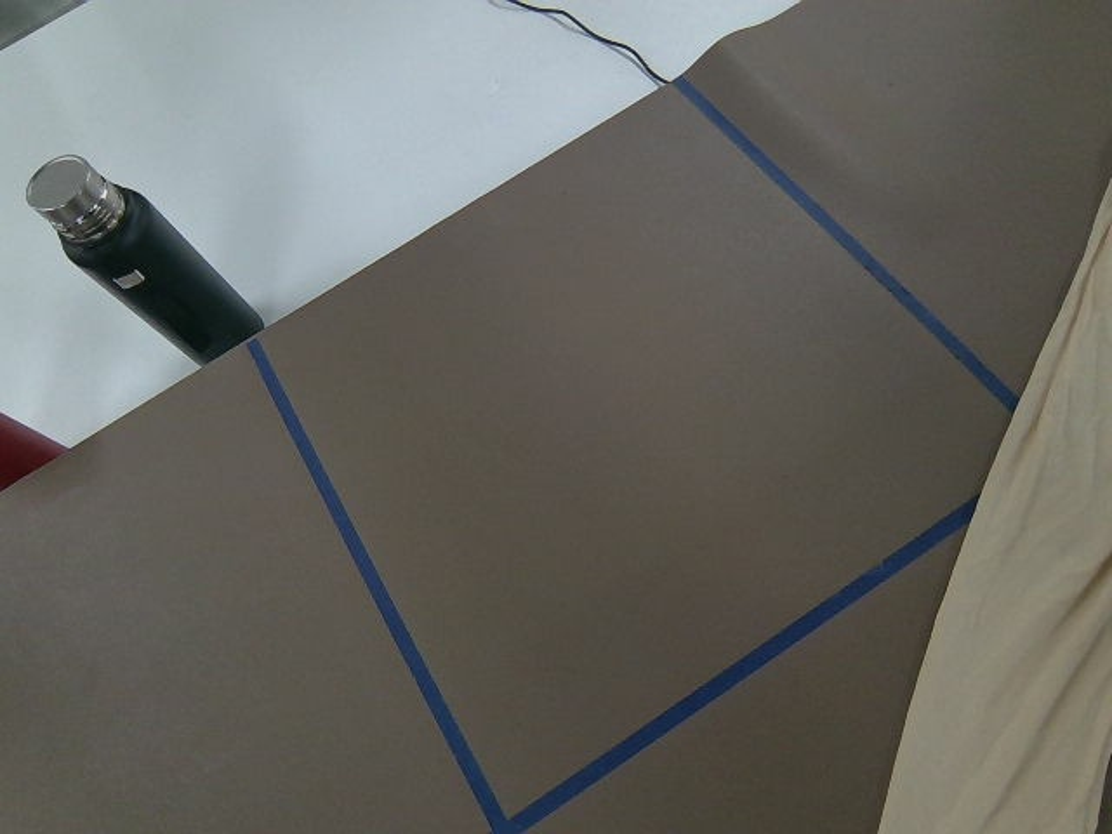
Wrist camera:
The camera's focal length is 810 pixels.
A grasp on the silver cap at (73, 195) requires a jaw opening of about 0.06 meters.
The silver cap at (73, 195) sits 0.56 meters from the camera.
